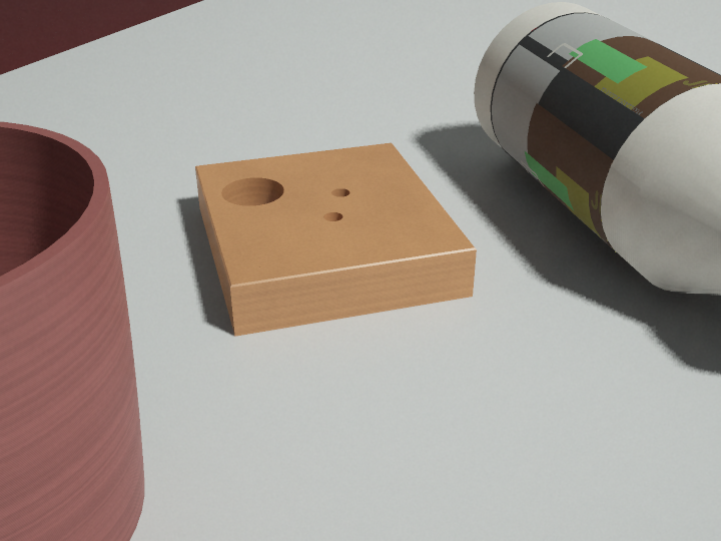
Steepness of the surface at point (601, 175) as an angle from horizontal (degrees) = 80
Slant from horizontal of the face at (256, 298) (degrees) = 90
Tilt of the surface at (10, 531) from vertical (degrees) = 4
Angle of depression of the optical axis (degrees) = 32
